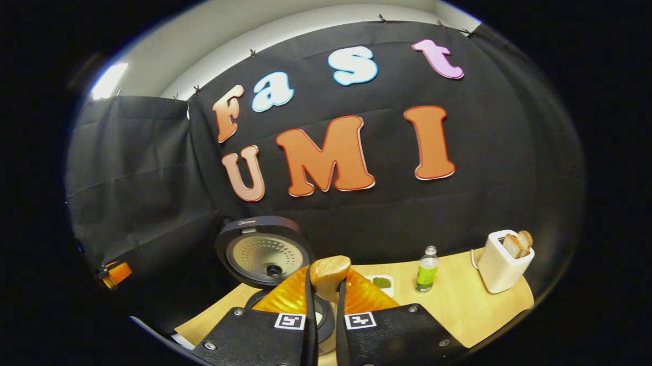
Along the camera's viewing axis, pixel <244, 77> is 30 inches out.
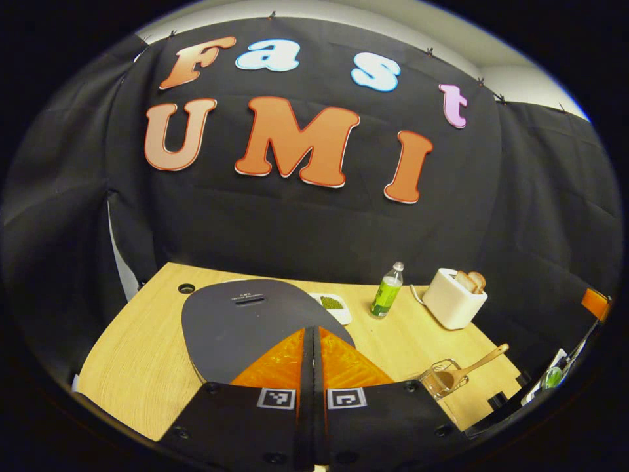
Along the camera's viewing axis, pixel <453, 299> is 22 inches out.
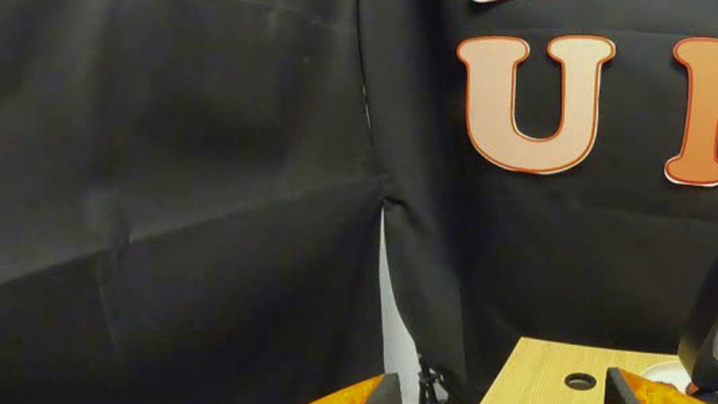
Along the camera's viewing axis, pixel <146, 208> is 22 inches out.
